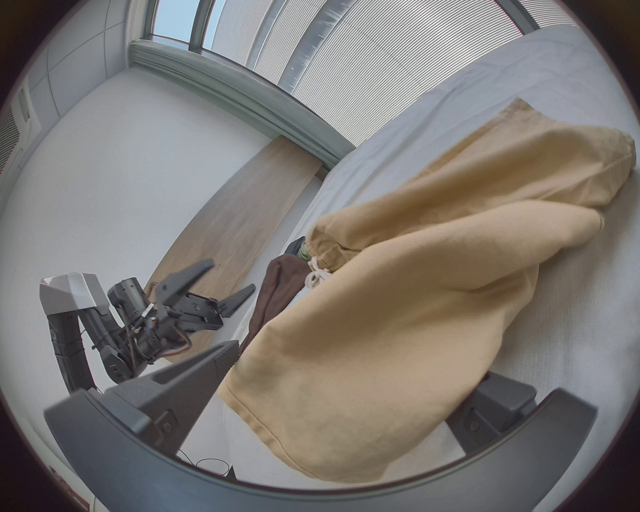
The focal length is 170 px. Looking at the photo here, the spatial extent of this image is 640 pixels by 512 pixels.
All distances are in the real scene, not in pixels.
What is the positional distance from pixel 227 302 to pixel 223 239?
0.658 metres

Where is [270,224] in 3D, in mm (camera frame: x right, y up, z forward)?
(-274, 176, 927)

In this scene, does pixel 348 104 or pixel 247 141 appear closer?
pixel 348 104

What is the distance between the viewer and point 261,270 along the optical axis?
33.94 inches

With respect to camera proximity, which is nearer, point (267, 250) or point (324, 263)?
point (324, 263)

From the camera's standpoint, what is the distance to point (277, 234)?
0.945 metres

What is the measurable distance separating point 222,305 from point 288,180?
3.214 feet

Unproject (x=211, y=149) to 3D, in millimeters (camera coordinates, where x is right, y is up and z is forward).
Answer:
(-705, 695, 895)

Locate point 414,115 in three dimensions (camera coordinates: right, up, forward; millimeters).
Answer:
(341, 506, 463)

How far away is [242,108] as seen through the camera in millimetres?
944

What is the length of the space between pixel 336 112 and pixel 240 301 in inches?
48.90

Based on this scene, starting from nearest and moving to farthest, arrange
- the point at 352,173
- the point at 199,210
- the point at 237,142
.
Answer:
1. the point at 352,173
2. the point at 199,210
3. the point at 237,142

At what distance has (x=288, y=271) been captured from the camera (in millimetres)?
424

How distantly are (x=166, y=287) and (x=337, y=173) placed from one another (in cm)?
97.0

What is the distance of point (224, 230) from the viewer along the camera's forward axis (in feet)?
2.637

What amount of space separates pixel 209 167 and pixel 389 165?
102.1cm

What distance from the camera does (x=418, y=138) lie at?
13.25 inches

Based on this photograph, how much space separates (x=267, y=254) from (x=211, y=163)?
0.687 metres

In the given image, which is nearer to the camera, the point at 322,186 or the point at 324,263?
the point at 324,263

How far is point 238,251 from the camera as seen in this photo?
815mm

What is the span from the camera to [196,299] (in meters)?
0.211

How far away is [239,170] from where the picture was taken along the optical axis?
2.977ft

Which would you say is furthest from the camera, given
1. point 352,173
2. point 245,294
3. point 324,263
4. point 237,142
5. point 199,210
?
point 237,142
